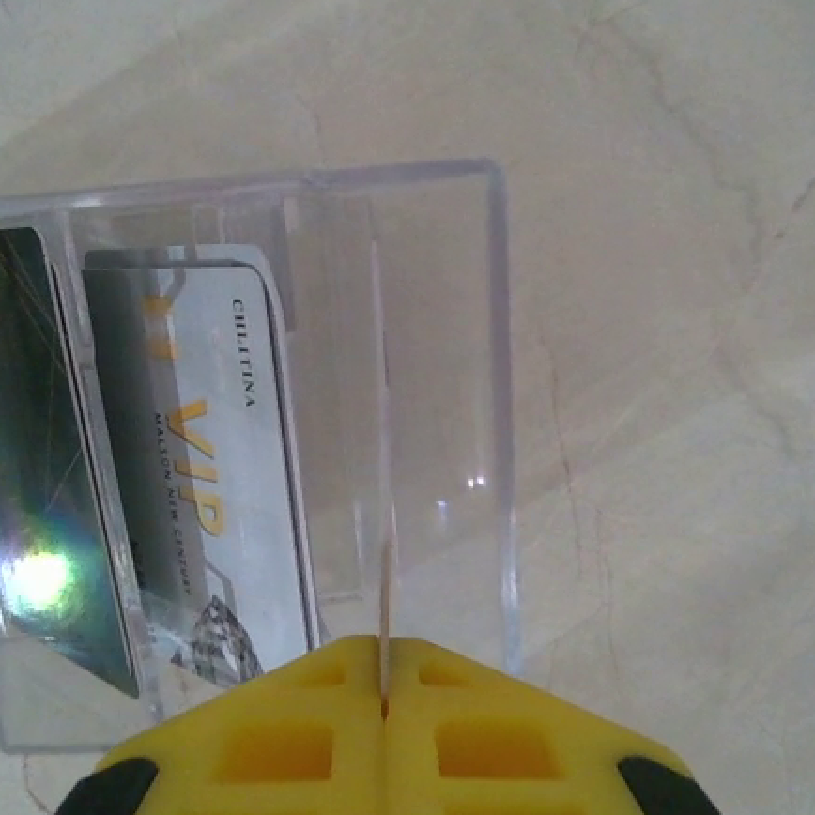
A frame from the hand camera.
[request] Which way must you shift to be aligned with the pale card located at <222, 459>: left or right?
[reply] Left.
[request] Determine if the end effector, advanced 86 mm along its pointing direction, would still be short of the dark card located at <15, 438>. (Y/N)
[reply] N.
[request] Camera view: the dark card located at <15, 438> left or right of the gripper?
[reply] Left.
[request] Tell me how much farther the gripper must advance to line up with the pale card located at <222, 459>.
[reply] 0.044 m.
